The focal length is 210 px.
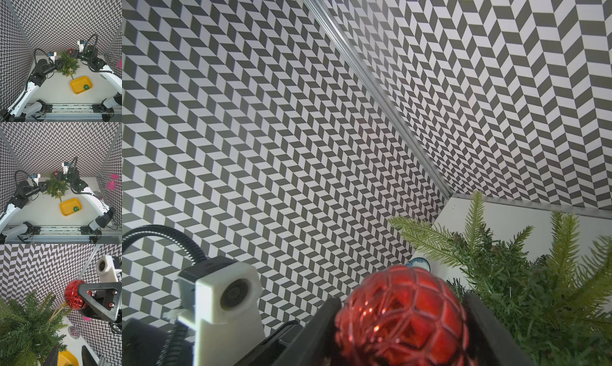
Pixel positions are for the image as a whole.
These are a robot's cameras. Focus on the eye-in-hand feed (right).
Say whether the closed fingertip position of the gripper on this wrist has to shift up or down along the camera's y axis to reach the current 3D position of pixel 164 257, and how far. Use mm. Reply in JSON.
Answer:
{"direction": "down", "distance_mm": 109}

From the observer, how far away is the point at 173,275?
1.694 ft

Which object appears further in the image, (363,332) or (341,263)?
(341,263)

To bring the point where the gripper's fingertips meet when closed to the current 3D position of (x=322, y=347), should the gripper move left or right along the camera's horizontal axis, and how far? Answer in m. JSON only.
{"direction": "left", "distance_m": 0.026}

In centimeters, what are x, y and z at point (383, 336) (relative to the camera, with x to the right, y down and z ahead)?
(0.6, 4.6, 6.4)

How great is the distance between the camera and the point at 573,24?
0.28 metres

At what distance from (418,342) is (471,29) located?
491mm

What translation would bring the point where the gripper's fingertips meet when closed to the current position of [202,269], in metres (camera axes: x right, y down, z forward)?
(-0.133, 0.007, 0.067)

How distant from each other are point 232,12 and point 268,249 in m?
0.57

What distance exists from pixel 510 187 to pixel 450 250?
1.702 feet

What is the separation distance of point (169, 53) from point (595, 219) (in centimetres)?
102.2

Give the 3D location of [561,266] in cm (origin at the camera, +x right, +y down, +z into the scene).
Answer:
(16.6, 6.6, 16.3)

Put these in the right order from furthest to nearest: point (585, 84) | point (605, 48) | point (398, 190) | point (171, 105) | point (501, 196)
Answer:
point (398, 190), point (501, 196), point (171, 105), point (585, 84), point (605, 48)

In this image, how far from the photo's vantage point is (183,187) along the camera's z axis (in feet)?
1.69

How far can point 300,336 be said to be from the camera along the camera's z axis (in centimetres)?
6.9

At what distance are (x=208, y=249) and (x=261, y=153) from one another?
0.857ft

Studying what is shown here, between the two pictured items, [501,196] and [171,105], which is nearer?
[171,105]

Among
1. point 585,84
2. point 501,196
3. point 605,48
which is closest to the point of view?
point 605,48

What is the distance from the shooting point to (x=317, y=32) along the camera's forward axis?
632 mm

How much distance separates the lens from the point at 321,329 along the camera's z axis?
71 millimetres

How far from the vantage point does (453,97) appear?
0.52 meters

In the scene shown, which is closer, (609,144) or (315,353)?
(315,353)

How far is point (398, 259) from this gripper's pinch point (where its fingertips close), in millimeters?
780

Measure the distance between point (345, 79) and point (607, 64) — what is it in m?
0.60

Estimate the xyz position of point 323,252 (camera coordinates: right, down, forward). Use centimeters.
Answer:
(-13.8, 21.4, 68.1)

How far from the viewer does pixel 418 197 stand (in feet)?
2.80

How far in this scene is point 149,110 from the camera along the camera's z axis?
1.582 ft
